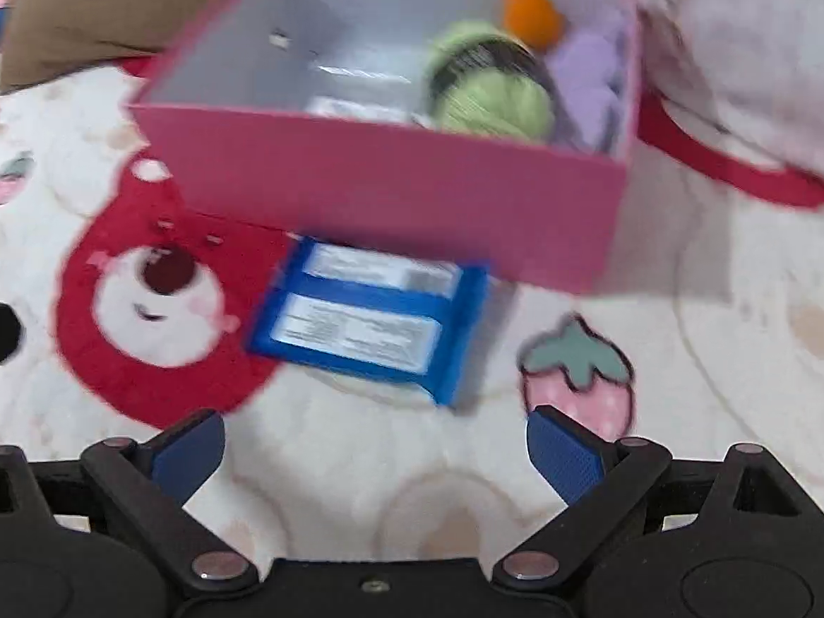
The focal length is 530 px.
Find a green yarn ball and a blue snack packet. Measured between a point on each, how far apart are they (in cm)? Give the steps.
Green yarn ball: pixel (500, 104), depth ≈ 27.8 cm
Blue snack packet: pixel (367, 314), depth ≈ 27.9 cm
Offset across the image ≈ 13.9 cm
Depth offset = 27.9 - 27.8 = 0.1 cm
Total distance = √(offset across the image² + depth offset²) = √(13.9² + 0.1²) = 13.9 cm
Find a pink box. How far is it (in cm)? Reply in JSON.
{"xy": [320, 21], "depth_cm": 41.0}
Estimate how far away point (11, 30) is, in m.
0.54
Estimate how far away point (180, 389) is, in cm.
29.2
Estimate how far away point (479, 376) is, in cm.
26.2
